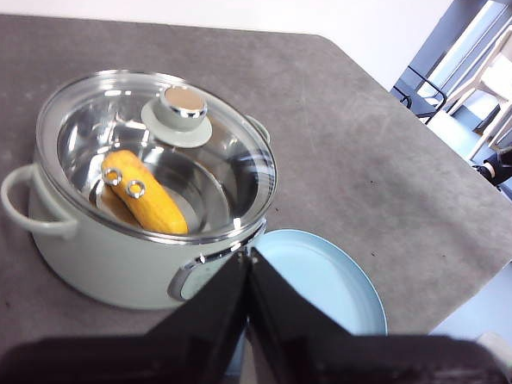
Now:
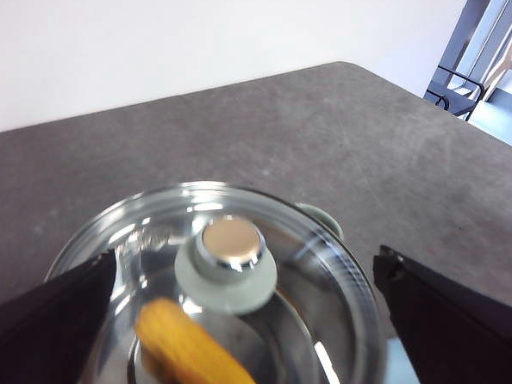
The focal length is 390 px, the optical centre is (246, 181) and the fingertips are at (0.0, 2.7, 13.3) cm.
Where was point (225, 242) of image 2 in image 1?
[179, 99]
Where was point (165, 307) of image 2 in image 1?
[127, 154]
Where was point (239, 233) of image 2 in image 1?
[190, 97]
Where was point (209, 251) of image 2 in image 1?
[167, 101]
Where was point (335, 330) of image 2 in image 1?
[243, 198]
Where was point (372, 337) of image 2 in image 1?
[266, 196]
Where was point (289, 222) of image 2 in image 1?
[229, 120]
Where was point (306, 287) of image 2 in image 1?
[231, 168]
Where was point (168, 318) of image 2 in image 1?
[128, 159]
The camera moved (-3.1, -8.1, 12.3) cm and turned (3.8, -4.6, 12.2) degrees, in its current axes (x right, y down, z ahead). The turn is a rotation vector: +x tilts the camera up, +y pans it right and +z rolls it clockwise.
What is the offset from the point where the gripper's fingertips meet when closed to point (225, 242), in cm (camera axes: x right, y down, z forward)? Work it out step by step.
In image 1: (179, 99)
Lens distortion: small
Without the rotation = (179, 99) rotated by (-3.8, 4.6, -12.2) degrees = (198, 139)
Shift in y = 139 - 242 = -103 px
Pixels from centre = 139 - 181 = -42 px
Depth = (focal length * move down - pixels from centre * move ahead) / shift = (390 * (-8.1) - (-42) * 12.3) / (-103) = (-3159 - (-516.6)) / (-103) = -2642.4 / (-103) = 25.7 cm
Right of the camera = (x - centre x) * depth / focal length = (225 - 246) * 25.7 / 390 = -1.4 cm
Down from the camera = (y - centre y) * depth / focal length = (242 - 181) * 25.7 / 390 = 4.0 cm
From the fingertips = (right, down, depth) - fingertips = (-1.4, 4.0, 25.7) - (0.0, 2.7, 13.3) = (-1.4, 1.3, 12.4) cm
Between the fingers? no
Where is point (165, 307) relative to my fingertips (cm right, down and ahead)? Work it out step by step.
In image 1: (127, 154)
Lens distortion: small
Without the rotation = (127, 154) rotated by (-3.8, 4.6, -12.2) degrees = (160, 202)
Shift in y = 202 - 307 = -105 px
Pixels from centre = 202 - 181 = 21 px
Depth = (focal length * move down - pixels from centre * move ahead) / shift = (390 * (-8.1) - 21 * 12.3) / (-105) = (-3159 - 258.3) / (-105) = -3417.3 / (-105) = 32.5 cm
Right of the camera = (x - centre x) * depth / focal length = (165 - 246) * 32.5 / 390 = -6.8 cm
Down from the camera = (y - centre y) * depth / focal length = (307 - 181) * 32.5 / 390 = 10.5 cm
From the fingertips = (right, down, depth) - fingertips = (-6.8, 10.5, 32.5) - (0.0, 2.7, 13.3) = (-6.8, 7.8, 19.2) cm
Between the fingers? no
